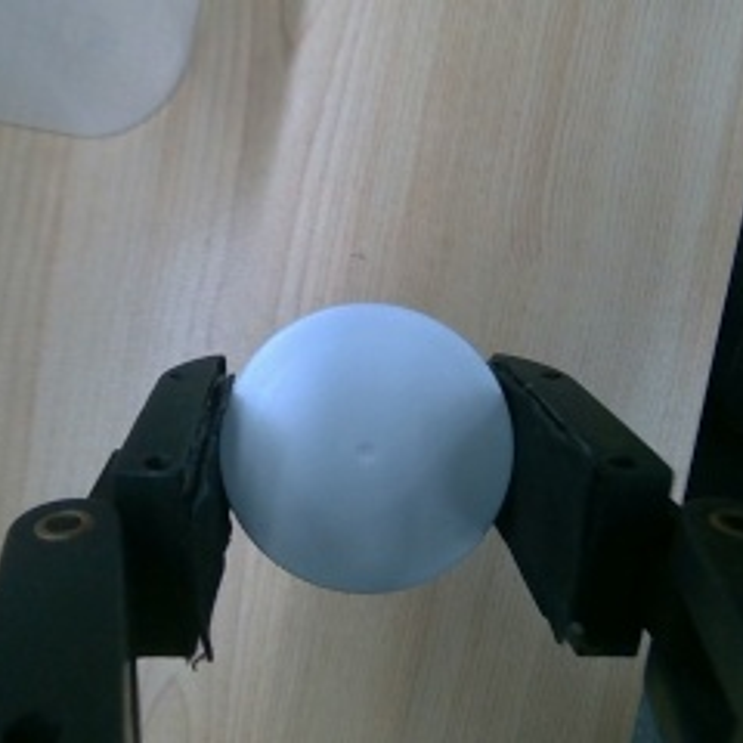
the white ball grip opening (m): 0.04
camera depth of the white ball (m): 0.08
